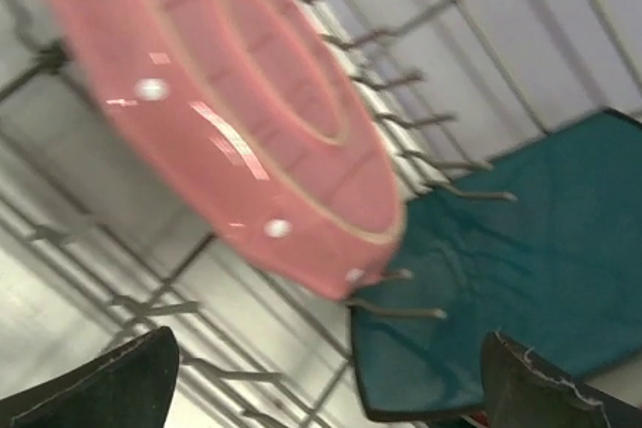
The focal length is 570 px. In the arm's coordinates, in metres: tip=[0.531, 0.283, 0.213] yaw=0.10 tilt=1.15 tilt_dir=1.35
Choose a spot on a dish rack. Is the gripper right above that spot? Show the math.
Dish rack: pixel (38, 245)
Spot straight below the gripper: (141, 355)
Error right in the picture ≈ -0.052 m
Error up in the picture ≈ 0.051 m
Picture right, in the arm's axes = (cos(yaw), sin(yaw)) = (cos(0.10), sin(0.10)) = (0.995, 0.100)
Picture up, in the arm's axes = (-sin(yaw), cos(yaw)) = (-0.100, 0.995)
Move = error right * picture right + error up * picture up = -0.052 * (0.995, 0.100) + 0.051 * (-0.100, 0.995) = (-0.057, 0.046) m
Goal = tip + move = (0.531, 0.283) + (-0.057, 0.046) = (0.474, 0.329) m
Distance to move = sqrt((-0.057)^2 + 0.046^2) = 0.073 m
Lined up (within 0.02 m)? 0.073 >= 0.02, so no
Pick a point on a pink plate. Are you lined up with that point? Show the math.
Pink plate: pixel (207, 66)
Spot straight below the gripper: (141, 355)
Error right in the picture ≈ -0.026 m (as if seen from straight overhead; perspective puts the point's pixel right of the landing spot)
Error up in the picture ≈ 0.084 m
Picture right, in the arm's axes = (cos(yaw), sin(yaw)) = (cos(0.10), sin(0.10)) = (0.995, 0.100)
Picture up, in the arm's axes = (-sin(yaw), cos(yaw)) = (-0.100, 0.995)
Move = error right * picture right + error up * picture up = -0.026 * (0.995, 0.100) + 0.084 * (-0.100, 0.995) = (-0.034, 0.081) m
Goal = tip + move = (0.531, 0.283) + (-0.034, 0.081) = (0.497, 0.364) m
Distance to move = sqrt((-0.034)^2 + 0.081^2) = 0.088 m
Lined up (within 0.02 m)? 0.088 >= 0.02, so no
